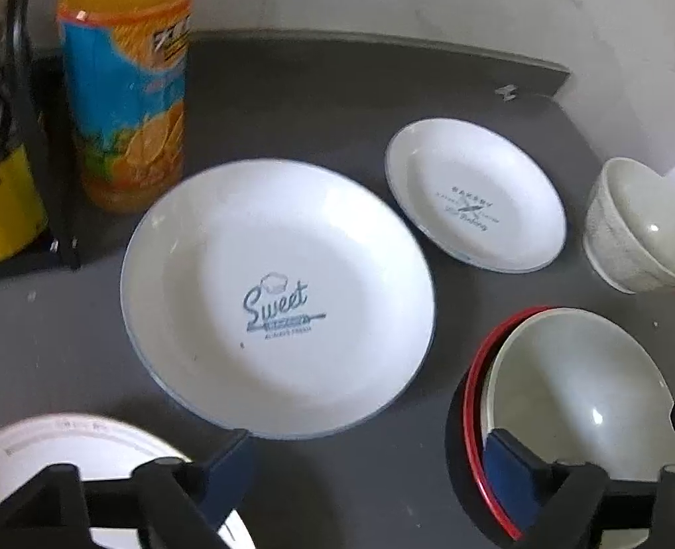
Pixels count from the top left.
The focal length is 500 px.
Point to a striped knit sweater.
Not visible
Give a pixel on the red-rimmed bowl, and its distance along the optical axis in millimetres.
<471, 409>, 248 mm
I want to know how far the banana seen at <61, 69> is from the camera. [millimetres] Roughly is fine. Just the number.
No banana in view
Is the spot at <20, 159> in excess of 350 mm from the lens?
No
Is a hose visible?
No
